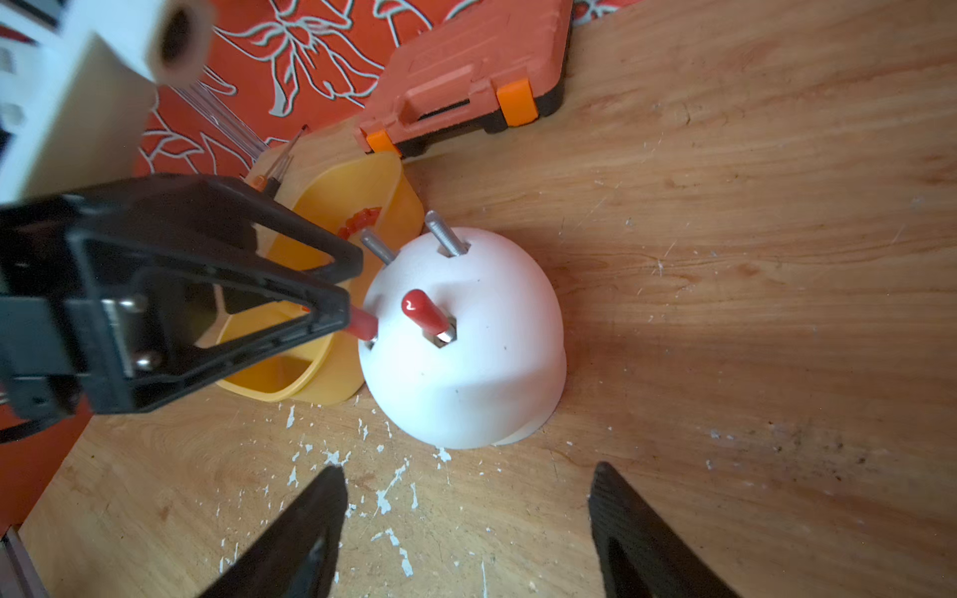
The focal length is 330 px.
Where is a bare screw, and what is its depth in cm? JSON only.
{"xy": [456, 247], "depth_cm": 16.0}
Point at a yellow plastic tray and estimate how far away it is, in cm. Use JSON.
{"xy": [317, 372], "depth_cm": 25.2}
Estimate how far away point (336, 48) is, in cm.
56.6
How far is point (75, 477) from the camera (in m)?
0.48
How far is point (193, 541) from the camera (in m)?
0.31
